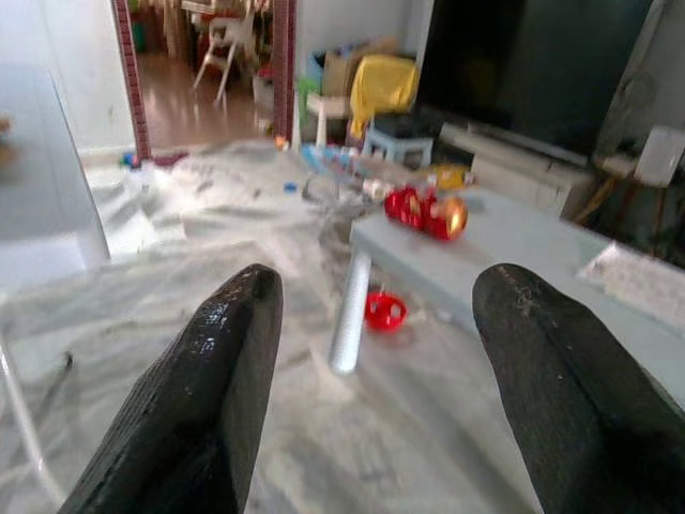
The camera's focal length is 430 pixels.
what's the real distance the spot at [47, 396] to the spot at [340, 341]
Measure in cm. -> 75.6
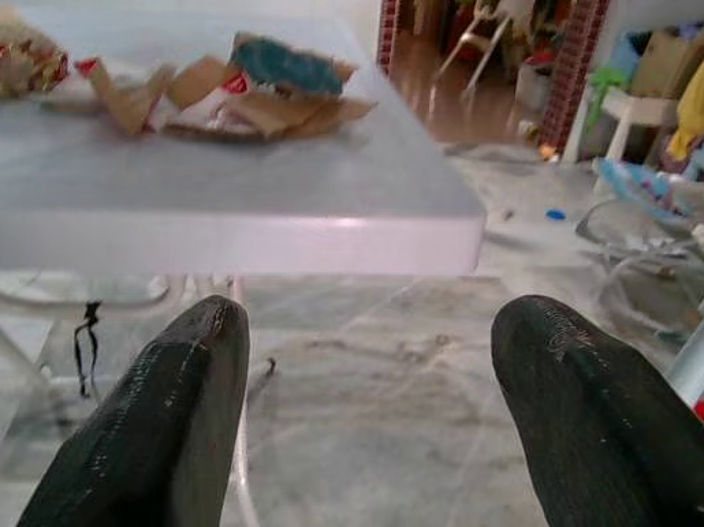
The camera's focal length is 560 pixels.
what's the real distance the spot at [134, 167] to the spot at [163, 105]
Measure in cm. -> 10.6
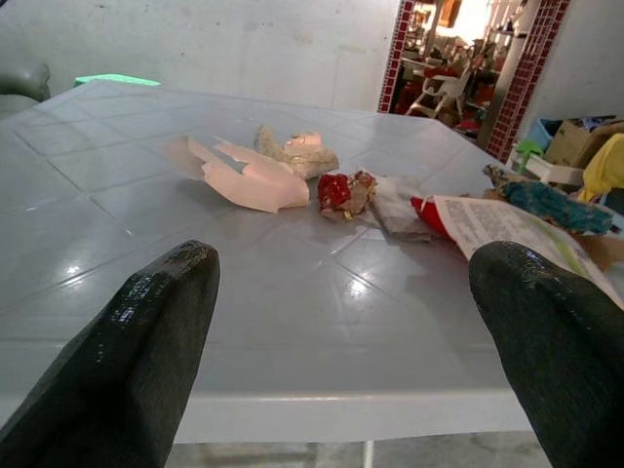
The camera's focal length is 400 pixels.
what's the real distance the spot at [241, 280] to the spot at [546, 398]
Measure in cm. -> 22.8
